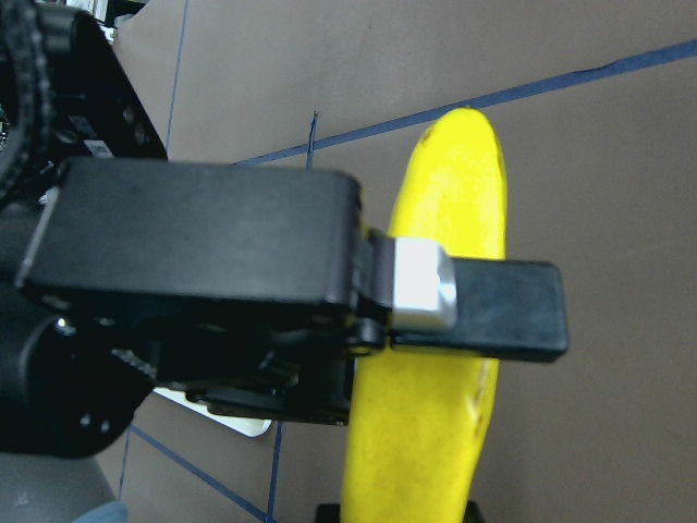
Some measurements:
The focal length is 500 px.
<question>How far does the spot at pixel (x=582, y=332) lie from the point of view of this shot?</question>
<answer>Roughly 32 cm.</answer>
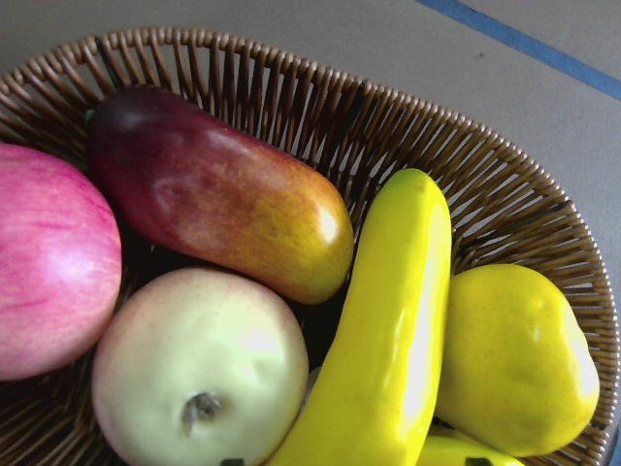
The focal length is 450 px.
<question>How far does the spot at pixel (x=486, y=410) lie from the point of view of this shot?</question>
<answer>Roughly 17 cm.</answer>
